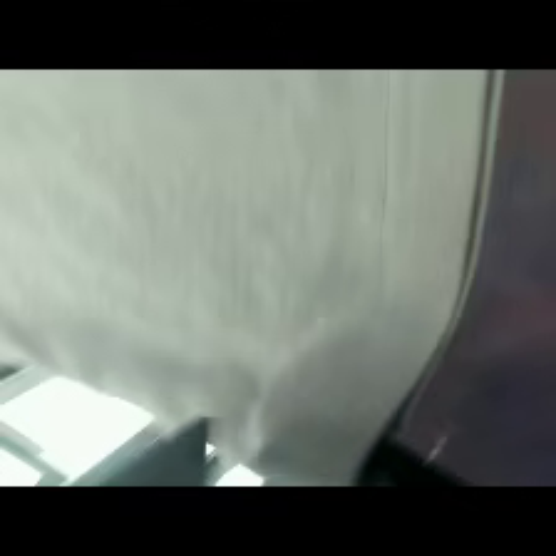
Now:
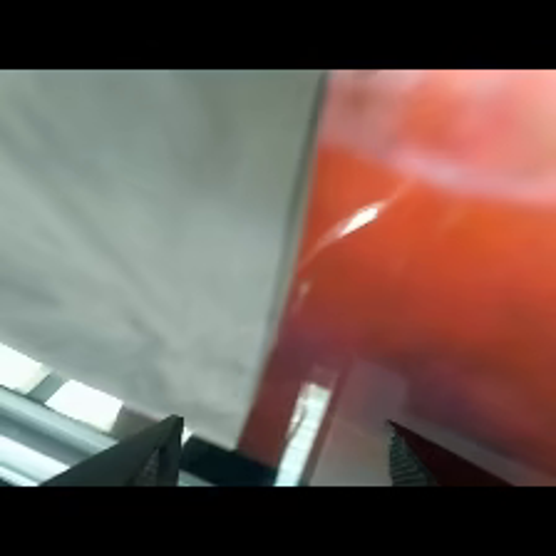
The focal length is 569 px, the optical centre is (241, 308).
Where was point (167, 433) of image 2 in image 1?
on the gripper
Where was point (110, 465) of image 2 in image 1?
on the gripper
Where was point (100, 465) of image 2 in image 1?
on the gripper
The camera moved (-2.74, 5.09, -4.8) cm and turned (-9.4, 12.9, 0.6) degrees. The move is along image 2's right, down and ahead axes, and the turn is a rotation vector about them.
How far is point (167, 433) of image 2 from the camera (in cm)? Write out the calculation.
Match in image 1: it moves with the camera, so can't triangulate
Depth by eye ~ 15.1 cm
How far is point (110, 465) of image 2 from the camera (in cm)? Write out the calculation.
Match in image 1: it moves with the camera, so can't triangulate
Depth by eye ~ 12.4 cm
